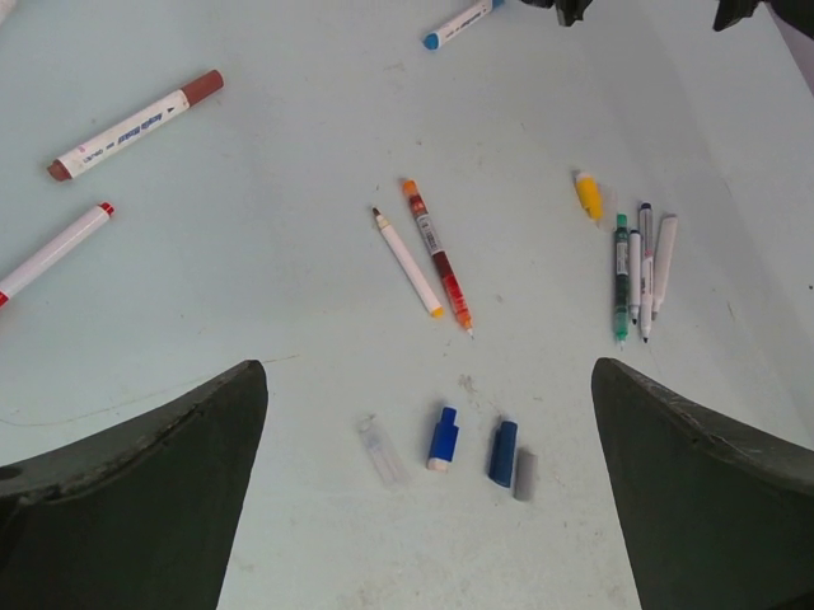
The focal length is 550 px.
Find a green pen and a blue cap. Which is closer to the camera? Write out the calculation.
Green pen: pixel (620, 234), depth: about 46.4 cm
Blue cap: pixel (500, 470), depth: about 34.9 cm
Compare the depths: 34.9 < 46.4
Answer: blue cap
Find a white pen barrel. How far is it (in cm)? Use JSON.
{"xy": [69, 238], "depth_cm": 29.6}
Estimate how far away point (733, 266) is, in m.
0.518
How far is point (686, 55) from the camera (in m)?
0.604
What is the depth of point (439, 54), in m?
0.460
